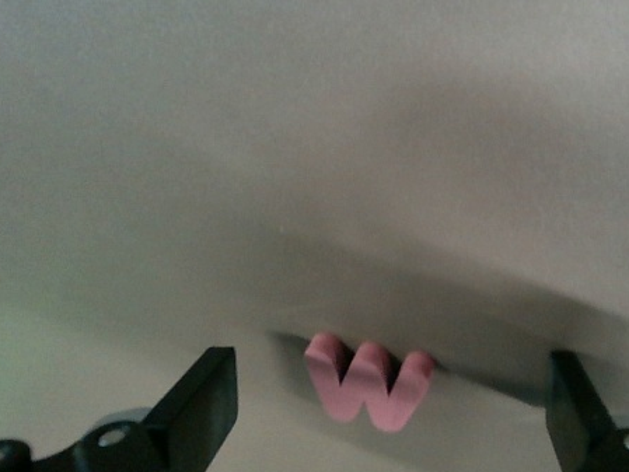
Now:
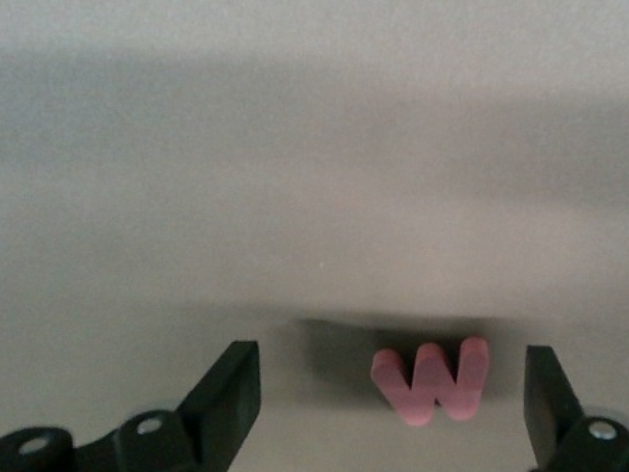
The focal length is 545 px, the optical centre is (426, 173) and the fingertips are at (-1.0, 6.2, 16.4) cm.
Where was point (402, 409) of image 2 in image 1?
[327, 401]
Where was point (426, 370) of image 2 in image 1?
[362, 371]
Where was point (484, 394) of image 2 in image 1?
[417, 411]
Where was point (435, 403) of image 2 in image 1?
[362, 407]
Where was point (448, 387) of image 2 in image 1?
[381, 394]
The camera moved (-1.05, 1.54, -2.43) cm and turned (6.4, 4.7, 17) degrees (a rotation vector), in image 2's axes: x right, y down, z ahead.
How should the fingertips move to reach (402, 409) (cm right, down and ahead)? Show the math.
Match in image 1: (327, 401)
Lens distortion: small
With the camera's turn undone = (327, 401) rotated by (-6.4, -4.7, -17) degrees = (360, 507)
Disparity in y = 507 − 409 = 98 px
Pixels from centre = 507 − 173 = 334 px
Depth = (focal length × move down − pixels from centre × move ahead) ÷ disparity = (545 × 1.54 − 334 × (-2.43)) ÷ 98 = (839.3 − (-811.62)) ÷ 98 = 1650.92 ÷ 98 = 16.8 cm
Right of the camera = (x − centre x) × depth ÷ focal length = (402 − 426) × 16.8 ÷ 545 = -0.7 cm
Down from the camera = (y − centre y) × depth ÷ focal length = (409 − 173) × 16.8 ÷ 545 = 7.3 cm
Offset = (right, down, depth) − fingertips = (-0.7, 7.3, 16.8) − (-1.0, 6.2, 16.4) = (0.3, 1.1, 0.4) cm
Is that point where the fingertips would close? maybe
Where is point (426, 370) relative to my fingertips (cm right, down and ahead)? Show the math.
Match in image 1: (362, 371)
Lens distortion: small
With the camera's turn undone = (362, 371) rotated by (-6.4, -4.7, -17) degrees = (386, 462)
Disparity in y = 462 − 370 = 92 px
Pixels from centre = 462 − 173 = 289 px
Depth = (focal length × move down − pixels from centre × move ahead) ÷ disparity = (545 × 1.54 − 289 × (-2.43)) ÷ 92 = (839.3 − (-702.27)) ÷ 92 = 1541.57 ÷ 92 = 16.8 cm
Right of the camera = (x − centre x) × depth ÷ focal length = (426 − 426) × 16.8 ÷ 545 = 0.0 cm
Down from the camera = (y − centre y) × depth ÷ focal length = (370 − 173) × 16.8 ÷ 545 = 6.1 cm
Offset = (right, down, depth) − fingertips = (0.0, 6.1, 16.8) − (-1.0, 6.2, 16.4) = (1.0, -0.1, 0.4) cm
Is that point where the fingertips would close? yes
